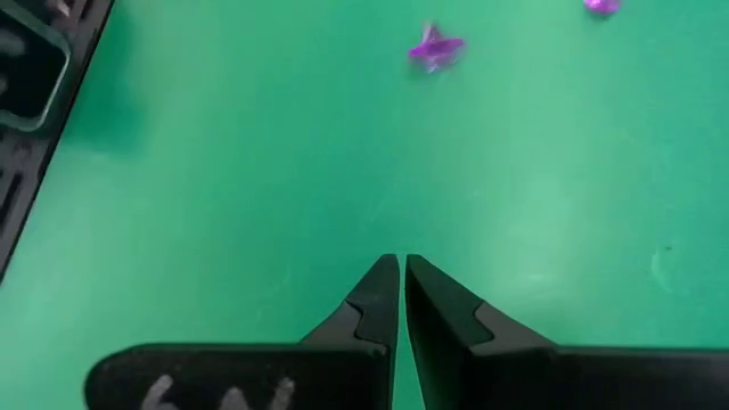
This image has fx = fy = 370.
To be in line with the small translucent purple trinket at x=436, y=51, the fingertips should slide 2.1 cm right.
In this camera frame, the fingers aim at the small translucent purple trinket at x=436, y=51 once they move up.
The estimated depth of the small translucent purple trinket at x=436, y=51 from the camera is 16.4 cm.
